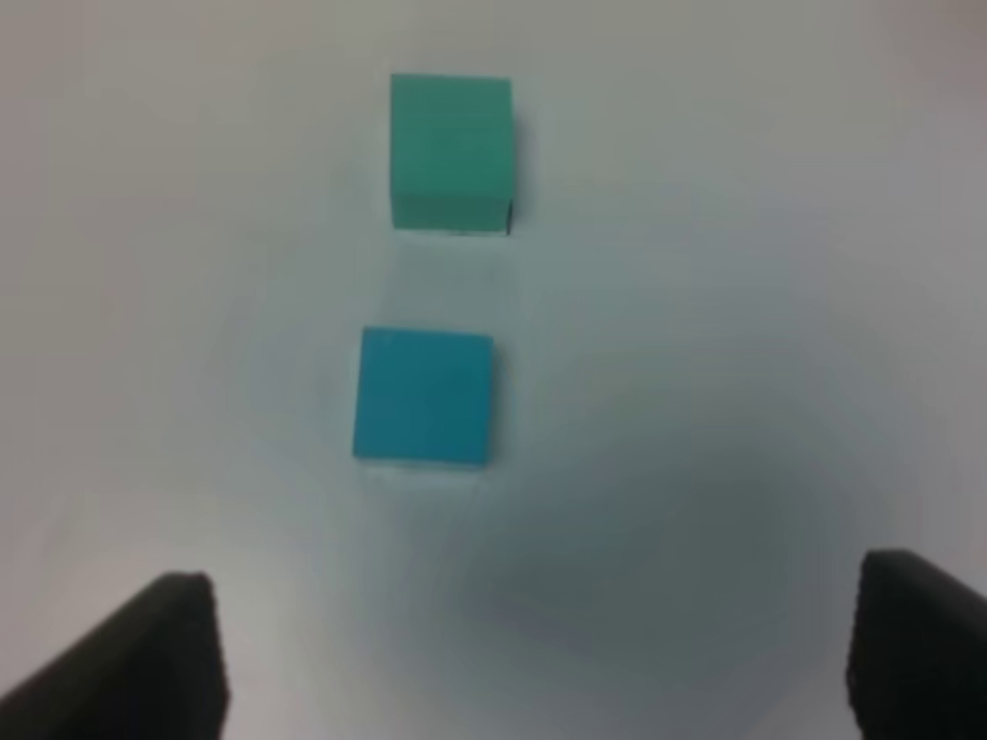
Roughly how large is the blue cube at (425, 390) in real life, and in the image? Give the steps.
Actual size ≈ 4.1 cm
Opposite edges: (420, 465), (430, 330)
Size in pixels = √((430 − 420)² + (465 − 330)²) = 135 px
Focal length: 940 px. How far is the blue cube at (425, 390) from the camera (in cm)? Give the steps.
Depth = focal length × actual size ÷ size in pixels = 940 × 4.1 ÷ 135 = 28.5 cm
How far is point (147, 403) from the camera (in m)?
0.31
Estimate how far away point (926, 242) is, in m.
0.35
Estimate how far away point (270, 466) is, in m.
0.31
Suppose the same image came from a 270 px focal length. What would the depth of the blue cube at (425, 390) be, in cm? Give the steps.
Depth = focal length × actual size ÷ size in pixels = 270 × 4.1 ÷ 135 = 8.2 cm
